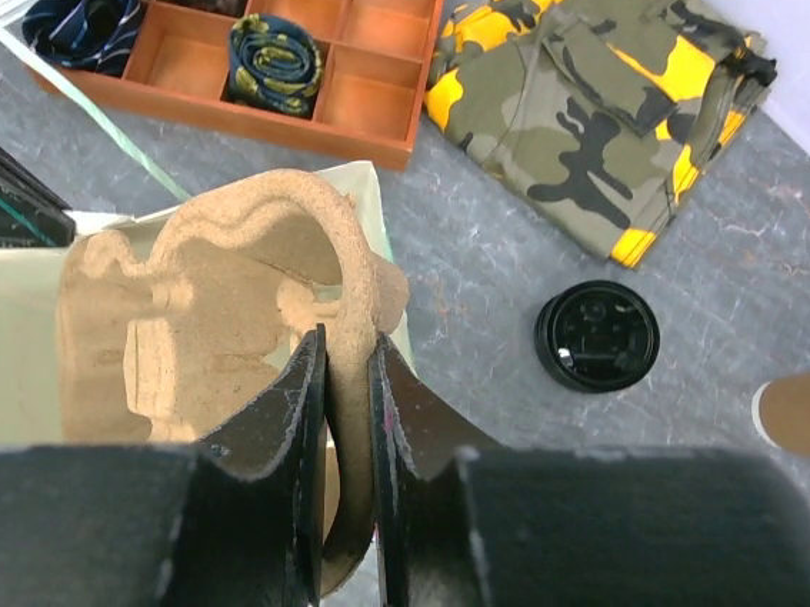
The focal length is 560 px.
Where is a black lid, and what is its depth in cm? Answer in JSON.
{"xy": [597, 334], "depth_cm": 46.2}
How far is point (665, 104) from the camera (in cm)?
51.2
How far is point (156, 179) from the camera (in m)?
0.511
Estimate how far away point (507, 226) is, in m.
0.523
